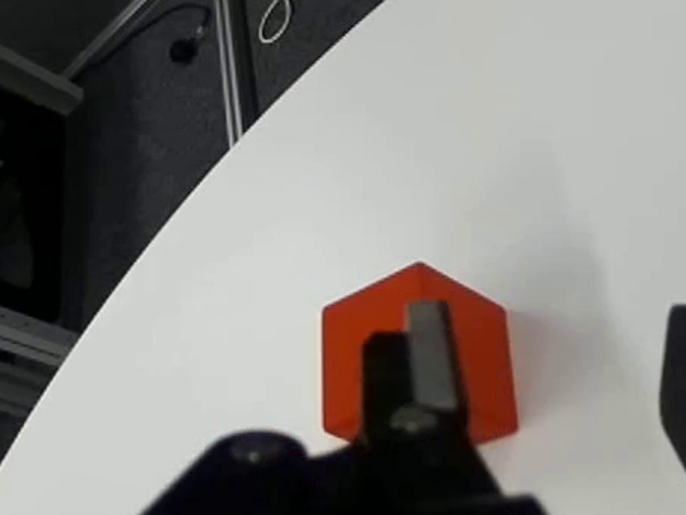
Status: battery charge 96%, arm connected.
**Question:** What's the front-to-back distance from the lone red block at (492, 364) to the surface at (24, 438), relative to the camera, in millimeters?
**Answer:** 319 mm farther.

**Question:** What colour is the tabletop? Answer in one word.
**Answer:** White

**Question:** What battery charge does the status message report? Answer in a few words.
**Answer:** 96%

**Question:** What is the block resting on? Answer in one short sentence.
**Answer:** The block is resting on the table.

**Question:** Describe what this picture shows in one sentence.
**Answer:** A dark gripper is held over a red block on a white table with a curved edge, with a dark floor and metal framing beyond it.

**Question:** What's the range from the camera to the surface at (376, 41), in millimeters?
**Answer:** The surface at (376, 41) sits about 574 mm away.

